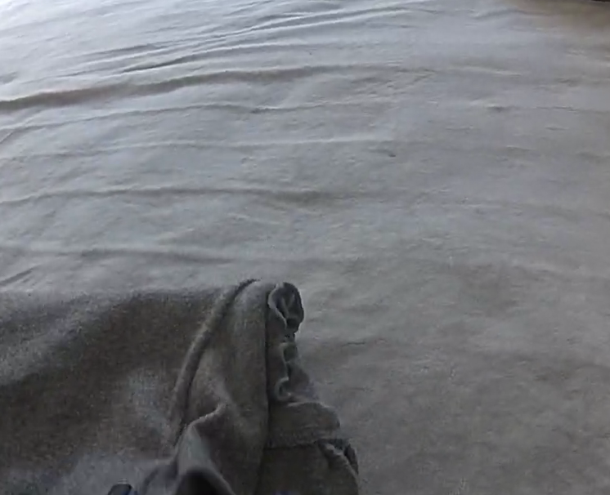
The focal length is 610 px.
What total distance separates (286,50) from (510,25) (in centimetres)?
21.9

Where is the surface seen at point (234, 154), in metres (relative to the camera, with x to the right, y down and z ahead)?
(-0.043, -0.059, 0.383)

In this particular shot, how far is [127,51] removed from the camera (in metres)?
0.597

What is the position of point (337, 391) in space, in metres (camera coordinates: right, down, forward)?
(0.013, 0.053, 0.223)

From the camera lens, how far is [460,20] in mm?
559

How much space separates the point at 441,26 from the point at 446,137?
0.751ft

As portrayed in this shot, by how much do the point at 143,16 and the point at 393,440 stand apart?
2.173 feet

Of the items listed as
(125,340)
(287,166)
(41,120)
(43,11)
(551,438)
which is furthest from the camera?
(43,11)

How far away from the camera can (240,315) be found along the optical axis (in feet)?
0.721

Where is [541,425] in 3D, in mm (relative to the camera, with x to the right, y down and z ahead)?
(87, 60, 200)

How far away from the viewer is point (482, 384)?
21.8 centimetres

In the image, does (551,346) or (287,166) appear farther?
(287,166)

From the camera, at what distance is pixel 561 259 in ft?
0.900

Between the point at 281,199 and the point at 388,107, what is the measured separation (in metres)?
0.129

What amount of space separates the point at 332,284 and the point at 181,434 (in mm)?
107

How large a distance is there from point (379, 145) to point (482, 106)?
0.092m

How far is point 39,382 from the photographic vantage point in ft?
0.693

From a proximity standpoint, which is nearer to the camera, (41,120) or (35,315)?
(35,315)

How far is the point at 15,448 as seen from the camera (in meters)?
0.197

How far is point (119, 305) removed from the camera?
230mm

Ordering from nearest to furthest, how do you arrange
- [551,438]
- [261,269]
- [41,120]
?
1. [551,438]
2. [261,269]
3. [41,120]

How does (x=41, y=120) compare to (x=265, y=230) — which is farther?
(x=41, y=120)

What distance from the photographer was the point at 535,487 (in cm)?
18.1
